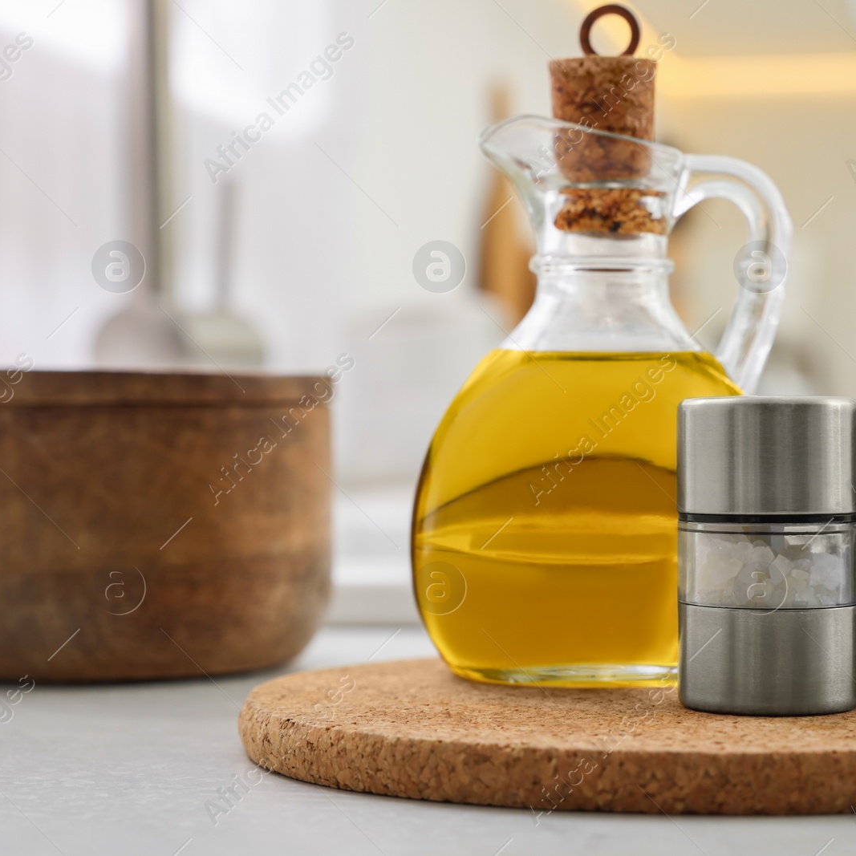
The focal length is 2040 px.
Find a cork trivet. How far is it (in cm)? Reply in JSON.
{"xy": [708, 750], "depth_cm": 46.2}
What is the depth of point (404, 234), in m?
1.70
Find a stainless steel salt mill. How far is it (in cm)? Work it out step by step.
Location: (767, 556)
Endpoints: (767, 399), (772, 715)
Size in pixels = sqrt((772 - 767)^2 + (715 - 399)^2) = 316 px
Physical size: about 7.9 cm
Distance from the camera = focal length * physical size / size in pixels = 2040 * 7.9 / 316 = 51.0 cm
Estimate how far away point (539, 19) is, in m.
2.09
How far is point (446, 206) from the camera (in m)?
1.79
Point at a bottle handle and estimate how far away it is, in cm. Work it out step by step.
Location: (749, 259)
Endpoints: (732, 160), (754, 387)
Size in pixels = sqrt((754 - 732)^2 + (387 - 160)^2) = 228 px
Physical size: about 6.7 cm
Distance from the camera = focal length * physical size / size in pixels = 2040 * 6.7 / 228 = 59.9 cm
